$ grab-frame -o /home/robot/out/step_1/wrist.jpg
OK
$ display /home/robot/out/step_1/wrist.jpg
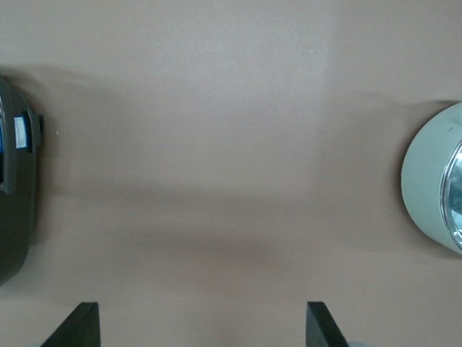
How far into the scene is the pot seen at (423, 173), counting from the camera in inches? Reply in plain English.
The camera is 20.3 inches from the pot seen at (423, 173).

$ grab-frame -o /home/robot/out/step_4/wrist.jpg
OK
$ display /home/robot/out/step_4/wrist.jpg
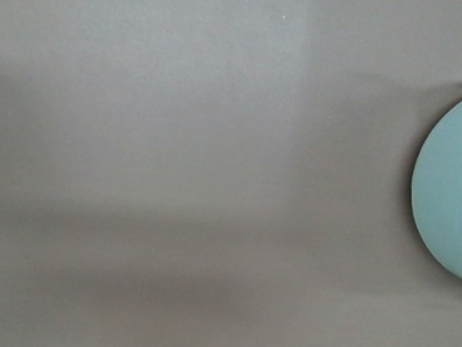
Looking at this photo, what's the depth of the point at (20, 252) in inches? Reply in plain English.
22.8 inches.

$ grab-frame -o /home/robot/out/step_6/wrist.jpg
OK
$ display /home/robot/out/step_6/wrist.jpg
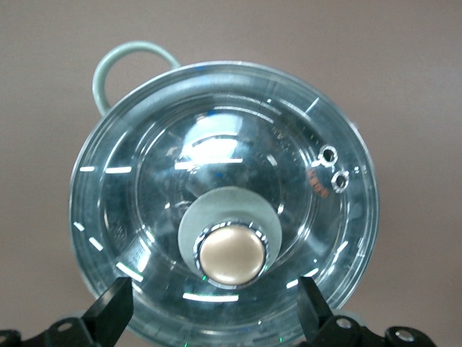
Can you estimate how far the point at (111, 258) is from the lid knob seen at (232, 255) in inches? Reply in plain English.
That's roughly 5.1 inches.

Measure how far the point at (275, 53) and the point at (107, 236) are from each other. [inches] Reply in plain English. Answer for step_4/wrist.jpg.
Looks like 11.8 inches.

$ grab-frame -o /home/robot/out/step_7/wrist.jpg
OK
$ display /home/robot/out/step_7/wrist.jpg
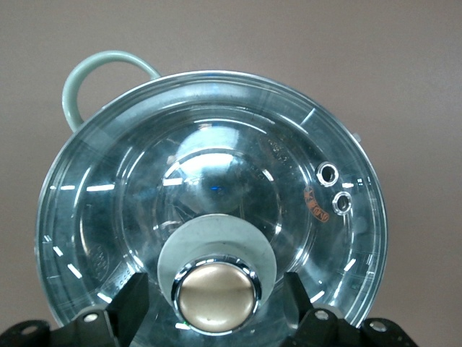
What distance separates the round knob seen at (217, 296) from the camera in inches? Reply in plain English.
The depth is 5.5 inches.

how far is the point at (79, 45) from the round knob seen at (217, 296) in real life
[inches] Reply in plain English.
Close to 11.7 inches.

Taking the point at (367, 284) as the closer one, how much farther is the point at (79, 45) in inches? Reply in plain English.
Something like 3.5 inches.

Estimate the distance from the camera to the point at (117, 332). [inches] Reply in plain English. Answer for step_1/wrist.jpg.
It's 25.2 inches away.

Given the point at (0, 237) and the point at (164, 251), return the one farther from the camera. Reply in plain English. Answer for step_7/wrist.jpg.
The more distant is the point at (0, 237).

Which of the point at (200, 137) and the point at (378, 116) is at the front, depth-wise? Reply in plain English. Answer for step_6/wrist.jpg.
Closer: the point at (200, 137)

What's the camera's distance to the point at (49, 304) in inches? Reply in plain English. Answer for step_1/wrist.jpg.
Looks like 24.8 inches.

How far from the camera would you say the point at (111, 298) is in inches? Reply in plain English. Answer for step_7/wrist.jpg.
About 8.9 inches from the camera.

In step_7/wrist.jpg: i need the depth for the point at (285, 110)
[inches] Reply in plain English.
Its depth is about 7.6 inches.

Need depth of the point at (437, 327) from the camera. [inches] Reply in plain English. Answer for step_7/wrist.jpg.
14.5 inches, roughly.

